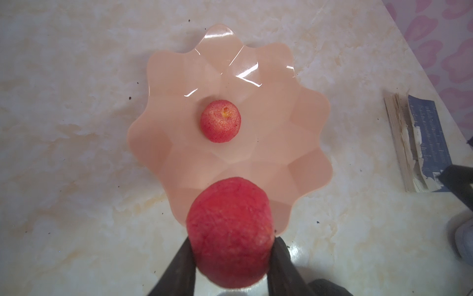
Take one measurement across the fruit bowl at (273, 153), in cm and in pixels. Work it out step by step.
True span: about 23.6 cm
Edges: (138, 117), (319, 137)
Span in the image = sqrt((319 - 138)^2 + (137 - 117)^2) = 182 px
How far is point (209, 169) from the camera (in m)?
0.23
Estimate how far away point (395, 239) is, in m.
0.28
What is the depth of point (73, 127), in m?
0.22
